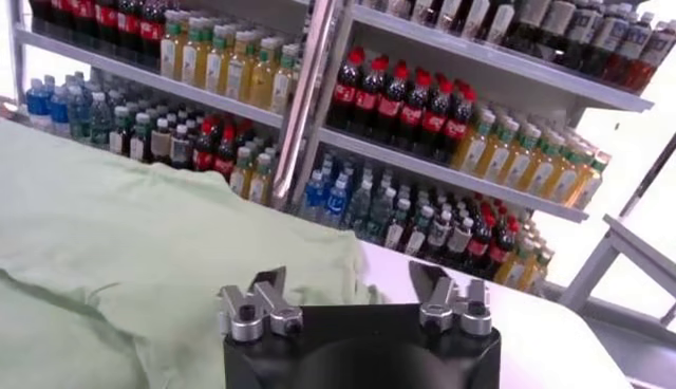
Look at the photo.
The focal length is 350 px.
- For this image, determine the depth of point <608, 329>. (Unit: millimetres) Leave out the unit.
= 1835
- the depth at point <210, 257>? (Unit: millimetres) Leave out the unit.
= 306
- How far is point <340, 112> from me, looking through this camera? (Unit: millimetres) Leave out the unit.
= 1069
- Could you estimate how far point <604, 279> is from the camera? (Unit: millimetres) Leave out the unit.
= 1783
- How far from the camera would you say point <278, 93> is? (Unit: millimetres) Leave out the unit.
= 1054
